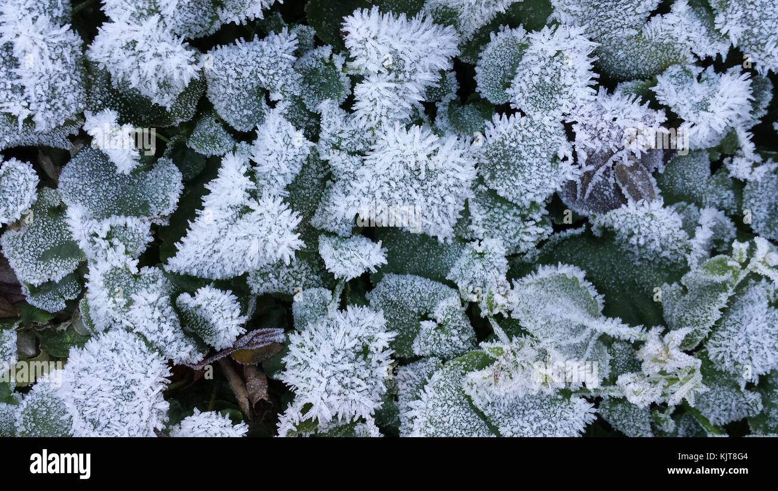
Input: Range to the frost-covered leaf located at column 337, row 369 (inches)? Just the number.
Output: 10.6
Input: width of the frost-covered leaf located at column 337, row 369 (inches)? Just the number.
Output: 1.5
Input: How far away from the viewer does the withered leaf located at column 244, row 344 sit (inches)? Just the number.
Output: 11.0
